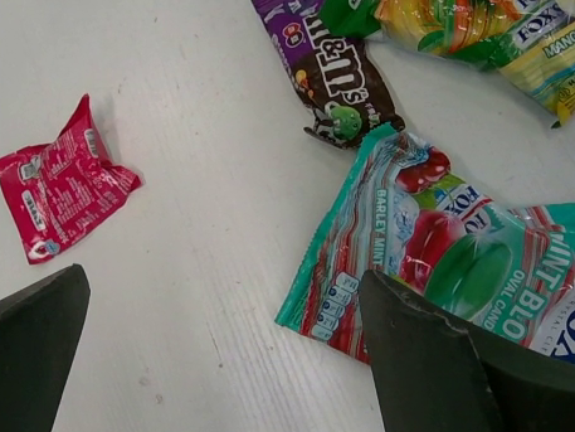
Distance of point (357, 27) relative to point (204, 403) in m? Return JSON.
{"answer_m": 0.245}
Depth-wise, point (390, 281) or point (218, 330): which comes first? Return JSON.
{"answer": "point (390, 281)"}
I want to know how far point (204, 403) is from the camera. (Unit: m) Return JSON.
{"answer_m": 0.302}
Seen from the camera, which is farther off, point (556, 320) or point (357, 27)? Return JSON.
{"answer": "point (357, 27)"}
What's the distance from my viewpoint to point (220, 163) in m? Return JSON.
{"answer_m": 0.325}
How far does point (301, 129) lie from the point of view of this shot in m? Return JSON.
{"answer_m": 0.316}
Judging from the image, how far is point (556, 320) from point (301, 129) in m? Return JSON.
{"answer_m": 0.174}
